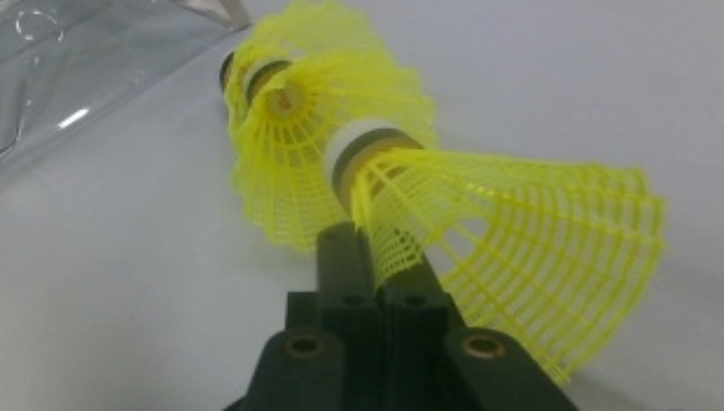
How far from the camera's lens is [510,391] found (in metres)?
0.062

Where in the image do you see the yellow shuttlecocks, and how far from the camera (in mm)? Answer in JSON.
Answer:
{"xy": [510, 244], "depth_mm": 133}

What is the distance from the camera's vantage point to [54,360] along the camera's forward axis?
151 mm

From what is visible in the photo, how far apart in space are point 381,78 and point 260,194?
0.063m

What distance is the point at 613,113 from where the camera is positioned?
198 millimetres

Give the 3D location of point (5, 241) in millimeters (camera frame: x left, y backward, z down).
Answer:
(142, -190, 14)

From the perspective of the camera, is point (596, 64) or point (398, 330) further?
point (596, 64)

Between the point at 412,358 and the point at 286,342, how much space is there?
2.0 centimetres

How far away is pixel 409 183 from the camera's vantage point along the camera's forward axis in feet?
0.394

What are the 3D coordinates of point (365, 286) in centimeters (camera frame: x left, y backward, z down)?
(0.0, -8.4, 1.3)

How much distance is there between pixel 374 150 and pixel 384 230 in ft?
0.090

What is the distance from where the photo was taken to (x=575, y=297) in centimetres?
12.4

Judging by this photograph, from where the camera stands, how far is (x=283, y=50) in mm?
196

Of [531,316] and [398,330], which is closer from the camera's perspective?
[398,330]

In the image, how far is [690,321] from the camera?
14.0cm

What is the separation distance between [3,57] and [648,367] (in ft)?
1.201

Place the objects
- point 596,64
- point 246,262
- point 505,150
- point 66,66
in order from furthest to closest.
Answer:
point 66,66
point 596,64
point 505,150
point 246,262

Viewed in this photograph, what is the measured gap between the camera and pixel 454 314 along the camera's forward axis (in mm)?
86
